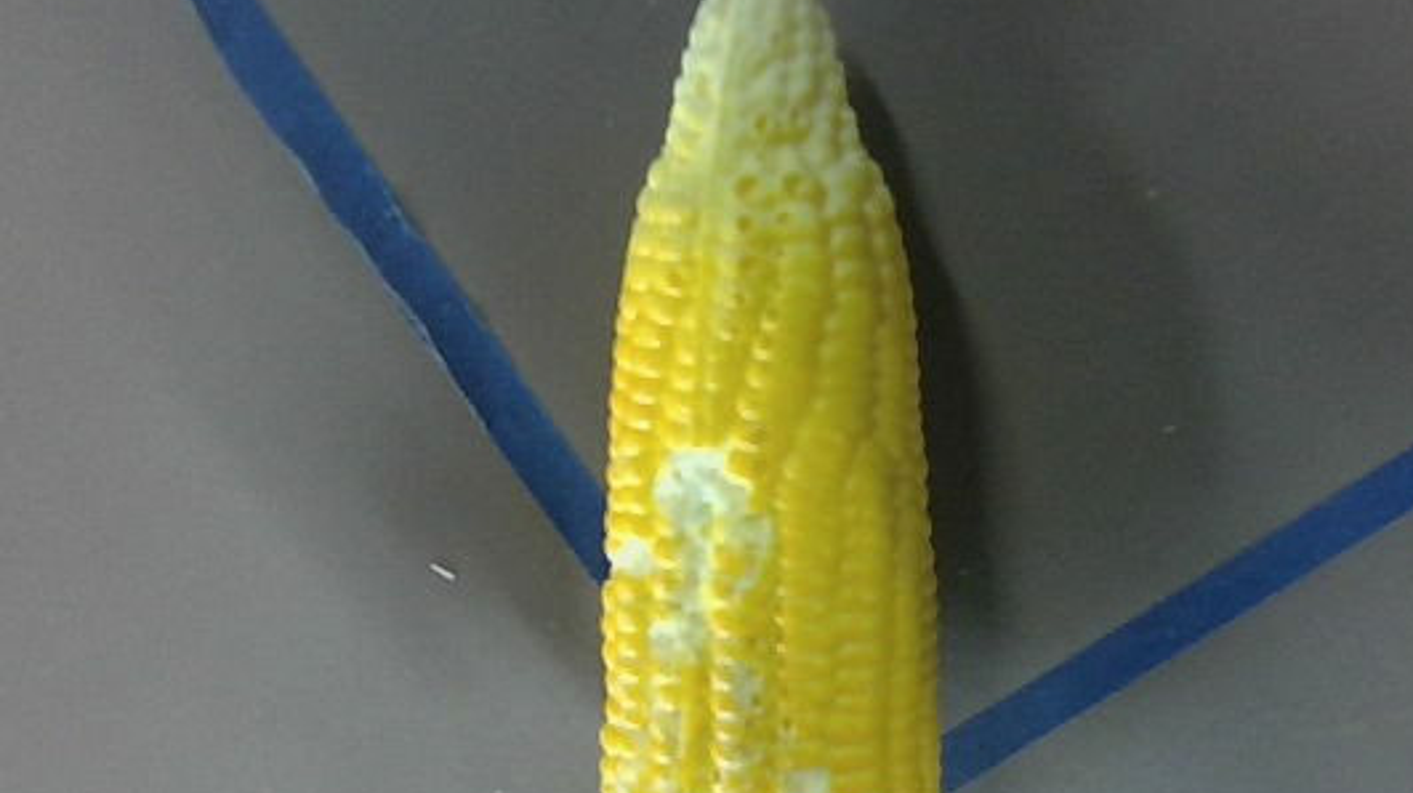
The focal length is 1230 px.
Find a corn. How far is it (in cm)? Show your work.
Location: (773, 727)
Opposite edges: (608, 526), (927, 526)
Apparent size = 927 - 608 = 319 px
Actual size ≈ 4.4 cm
Depth = focal length * actual size / apparent size = 1230 * 4.4 / 319 = 17.0 cm
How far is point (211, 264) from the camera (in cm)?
19.4
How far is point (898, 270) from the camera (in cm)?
16.8
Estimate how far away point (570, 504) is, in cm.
20.5
